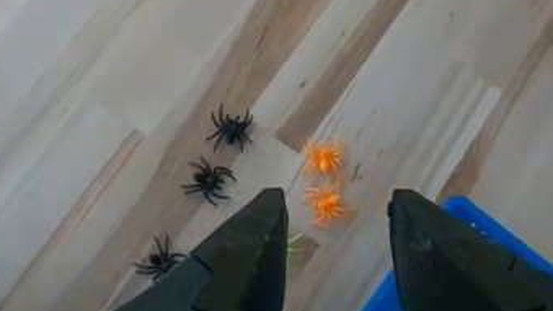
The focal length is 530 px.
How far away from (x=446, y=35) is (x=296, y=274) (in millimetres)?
189

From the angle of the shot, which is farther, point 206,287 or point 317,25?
point 317,25

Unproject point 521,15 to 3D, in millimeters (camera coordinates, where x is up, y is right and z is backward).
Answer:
(98, 170, -355)

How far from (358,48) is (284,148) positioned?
8.6 cm

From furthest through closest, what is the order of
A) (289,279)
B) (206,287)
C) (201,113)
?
(201,113) → (289,279) → (206,287)

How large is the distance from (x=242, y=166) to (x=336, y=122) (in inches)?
2.69

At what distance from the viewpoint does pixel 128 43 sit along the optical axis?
364 millimetres

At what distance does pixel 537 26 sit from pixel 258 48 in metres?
0.193

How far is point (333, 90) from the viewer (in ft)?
1.153

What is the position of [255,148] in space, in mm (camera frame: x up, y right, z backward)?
(5, -13, -347)

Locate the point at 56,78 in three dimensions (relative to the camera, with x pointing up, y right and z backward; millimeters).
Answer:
(53, -150, -362)

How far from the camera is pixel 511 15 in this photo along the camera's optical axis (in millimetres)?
355

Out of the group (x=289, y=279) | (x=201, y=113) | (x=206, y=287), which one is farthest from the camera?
(x=201, y=113)

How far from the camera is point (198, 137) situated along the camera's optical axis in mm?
350

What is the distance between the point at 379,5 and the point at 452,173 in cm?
12.6

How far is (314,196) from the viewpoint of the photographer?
339 millimetres

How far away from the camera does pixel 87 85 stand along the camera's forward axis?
1.180 ft

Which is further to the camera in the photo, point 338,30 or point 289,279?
point 338,30

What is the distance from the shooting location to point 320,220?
33.6 cm

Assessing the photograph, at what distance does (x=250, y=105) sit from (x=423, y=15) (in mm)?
135

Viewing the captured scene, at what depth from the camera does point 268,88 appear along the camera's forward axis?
1.160 feet

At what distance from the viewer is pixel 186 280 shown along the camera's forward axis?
0.069 meters

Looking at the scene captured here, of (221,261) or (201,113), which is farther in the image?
(201,113)
